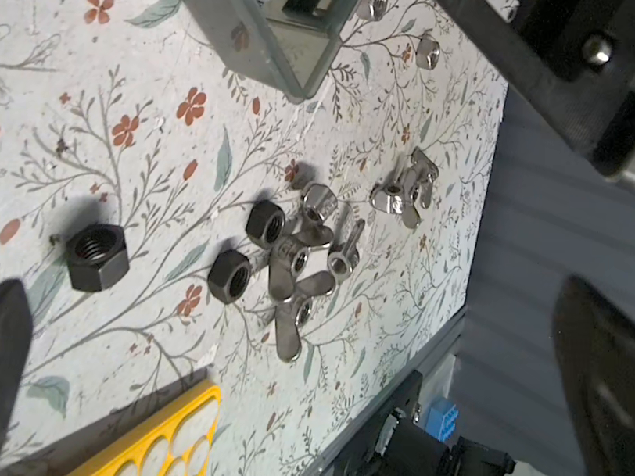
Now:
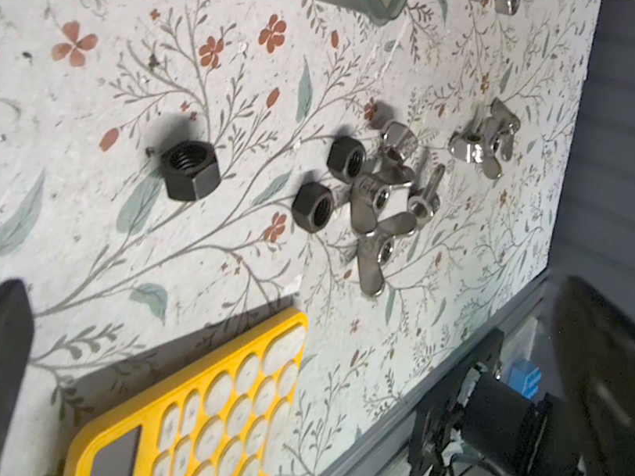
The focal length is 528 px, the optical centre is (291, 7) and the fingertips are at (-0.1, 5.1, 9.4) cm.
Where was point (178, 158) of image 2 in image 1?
[84, 245]
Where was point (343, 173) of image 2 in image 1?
[262, 238]
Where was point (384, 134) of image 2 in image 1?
[304, 195]
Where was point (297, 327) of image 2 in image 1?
[210, 401]
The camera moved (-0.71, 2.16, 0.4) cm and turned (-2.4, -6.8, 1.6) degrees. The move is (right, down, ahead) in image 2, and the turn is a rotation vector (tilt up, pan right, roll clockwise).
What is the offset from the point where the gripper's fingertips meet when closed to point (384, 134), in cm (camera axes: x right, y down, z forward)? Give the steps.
In image 1: (304, 195)
Lens distortion: small, but non-square pixels can throw off triangulation
Depth ≈ 30.9 cm
Right of the camera ≈ 5.5 cm
Down from the camera ≈ 6.9 cm
Offset = (right, down, depth) - fingertips = (5.5, 6.9, 30.9) - (-0.1, 5.1, 9.4) = (5.6, 1.8, 21.5) cm
Would the fingertips close on that exact spot? no
